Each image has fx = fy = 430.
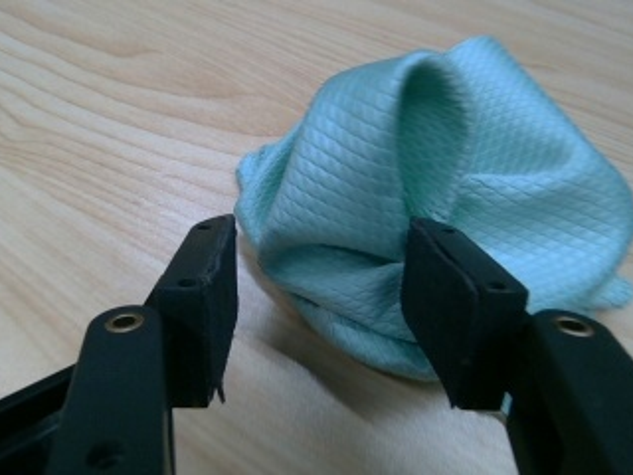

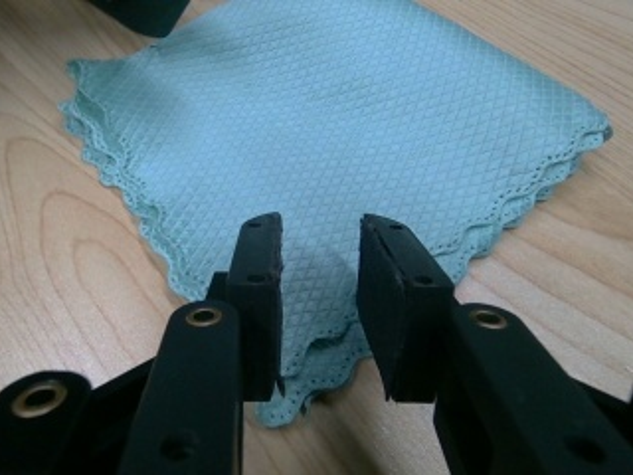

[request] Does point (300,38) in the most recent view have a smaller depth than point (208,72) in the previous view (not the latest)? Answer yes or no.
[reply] Yes.
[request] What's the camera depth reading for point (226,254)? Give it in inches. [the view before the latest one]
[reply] 3.4
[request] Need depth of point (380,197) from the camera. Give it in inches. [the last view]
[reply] 4.5
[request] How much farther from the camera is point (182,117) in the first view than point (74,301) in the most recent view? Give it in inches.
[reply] 2.4
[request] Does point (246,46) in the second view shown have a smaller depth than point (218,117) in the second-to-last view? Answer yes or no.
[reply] Yes.
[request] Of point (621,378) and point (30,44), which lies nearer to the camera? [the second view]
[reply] point (621,378)
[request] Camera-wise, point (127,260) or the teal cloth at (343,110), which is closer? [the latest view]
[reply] point (127,260)
